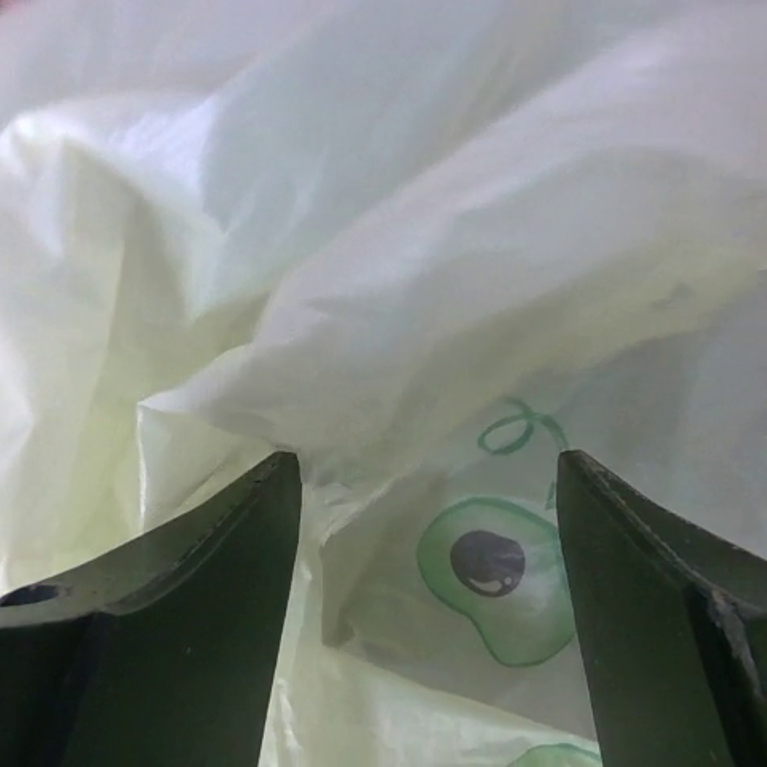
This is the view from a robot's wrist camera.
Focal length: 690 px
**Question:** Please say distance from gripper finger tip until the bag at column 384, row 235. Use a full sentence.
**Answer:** Measured at the fingertips, my distance to the bag is 5.0 cm.

